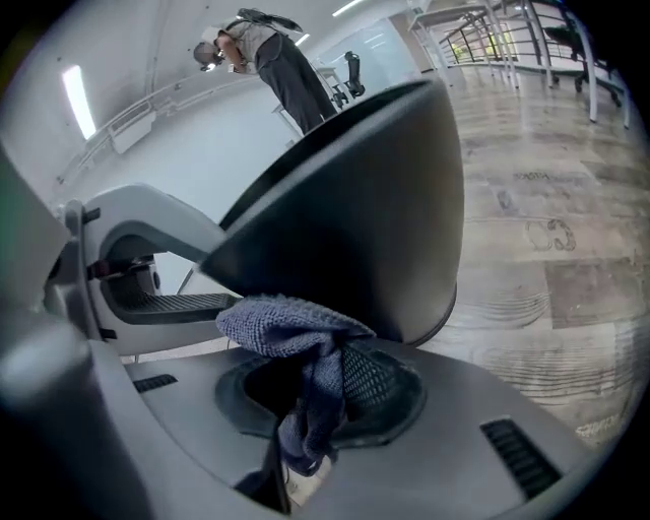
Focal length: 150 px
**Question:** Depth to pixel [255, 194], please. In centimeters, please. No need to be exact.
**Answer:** 17 centimeters

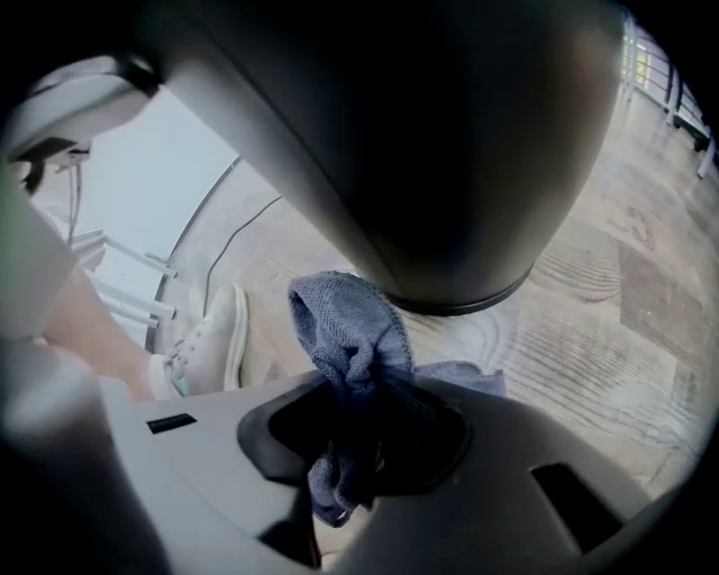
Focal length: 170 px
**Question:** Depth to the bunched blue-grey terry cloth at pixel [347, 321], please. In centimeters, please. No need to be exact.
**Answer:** 9 centimeters

